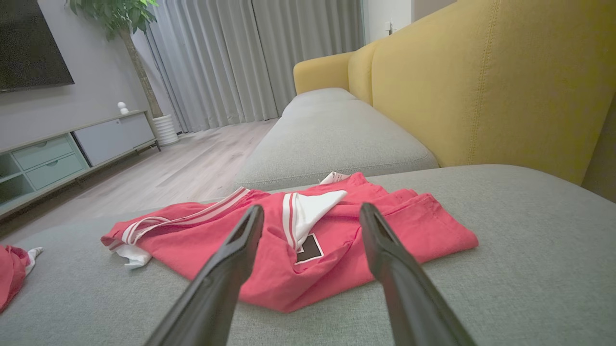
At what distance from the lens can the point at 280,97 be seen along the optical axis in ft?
11.44

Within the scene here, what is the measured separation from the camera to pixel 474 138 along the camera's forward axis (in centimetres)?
51.1

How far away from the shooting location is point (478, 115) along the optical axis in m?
0.49

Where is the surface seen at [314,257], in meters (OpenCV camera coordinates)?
(0.006, 0.068, 0.248)

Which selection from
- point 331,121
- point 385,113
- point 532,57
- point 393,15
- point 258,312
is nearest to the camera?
point 258,312

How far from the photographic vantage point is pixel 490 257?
22.2 cm

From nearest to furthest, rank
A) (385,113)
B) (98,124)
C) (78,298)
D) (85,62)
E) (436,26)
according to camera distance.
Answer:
(78,298) < (436,26) < (385,113) < (98,124) < (85,62)

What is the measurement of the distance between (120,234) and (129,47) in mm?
3426

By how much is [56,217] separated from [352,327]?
2.20 m

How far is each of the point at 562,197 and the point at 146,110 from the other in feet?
10.90

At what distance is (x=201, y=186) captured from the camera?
61.65 inches

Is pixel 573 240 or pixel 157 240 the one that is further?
pixel 157 240

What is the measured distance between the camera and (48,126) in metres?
1.94

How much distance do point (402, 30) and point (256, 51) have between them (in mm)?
2799

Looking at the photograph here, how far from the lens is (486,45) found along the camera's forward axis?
17.12 inches

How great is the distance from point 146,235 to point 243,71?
358.3cm

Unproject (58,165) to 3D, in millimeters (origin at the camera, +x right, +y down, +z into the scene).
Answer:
(-1884, -206, 1708)

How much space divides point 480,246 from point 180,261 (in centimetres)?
31.8

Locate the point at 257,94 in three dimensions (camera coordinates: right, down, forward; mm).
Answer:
(-750, -1431, 3465)

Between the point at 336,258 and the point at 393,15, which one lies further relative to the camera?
the point at 393,15

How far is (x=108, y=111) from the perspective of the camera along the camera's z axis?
8.345ft

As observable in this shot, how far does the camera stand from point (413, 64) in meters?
0.74

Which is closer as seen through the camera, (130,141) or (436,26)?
(436,26)
